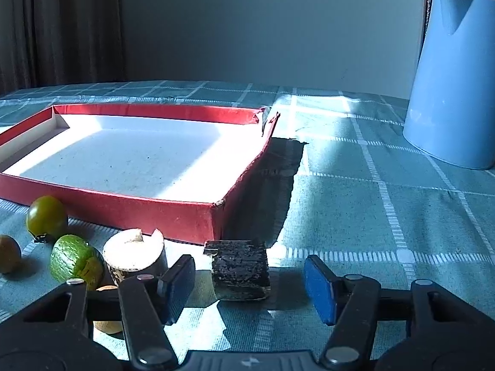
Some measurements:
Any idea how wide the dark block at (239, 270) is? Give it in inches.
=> 1.1 in
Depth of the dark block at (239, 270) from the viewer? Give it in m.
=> 0.159 m
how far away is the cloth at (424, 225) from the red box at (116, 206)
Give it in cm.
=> 23.8 cm
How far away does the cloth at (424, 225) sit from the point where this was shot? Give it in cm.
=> 23.4 cm
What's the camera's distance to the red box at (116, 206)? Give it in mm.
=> 208 mm
